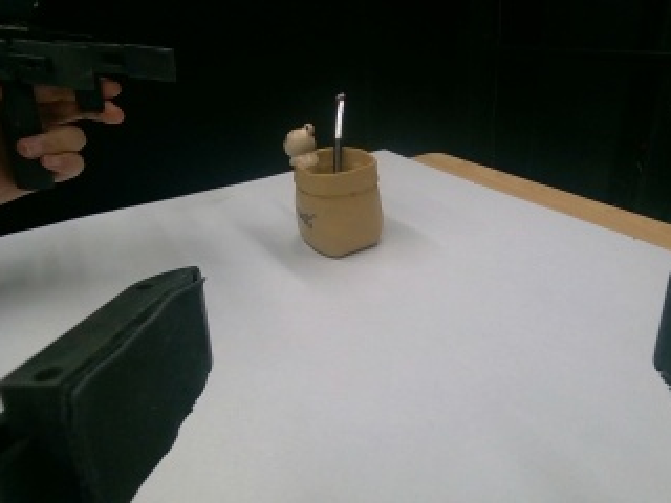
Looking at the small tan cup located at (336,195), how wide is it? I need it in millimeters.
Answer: 71mm.
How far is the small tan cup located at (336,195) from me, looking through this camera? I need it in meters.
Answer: 0.37m.
